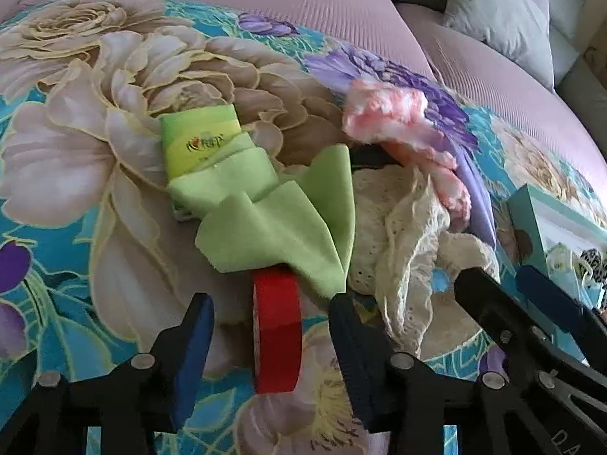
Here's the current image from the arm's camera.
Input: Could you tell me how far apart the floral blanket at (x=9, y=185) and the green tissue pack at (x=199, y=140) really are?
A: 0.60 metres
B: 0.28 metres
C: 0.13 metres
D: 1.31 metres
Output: C
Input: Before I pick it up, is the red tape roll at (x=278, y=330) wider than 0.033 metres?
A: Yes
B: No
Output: B
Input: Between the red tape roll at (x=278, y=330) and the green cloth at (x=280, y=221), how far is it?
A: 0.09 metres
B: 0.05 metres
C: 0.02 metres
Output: B
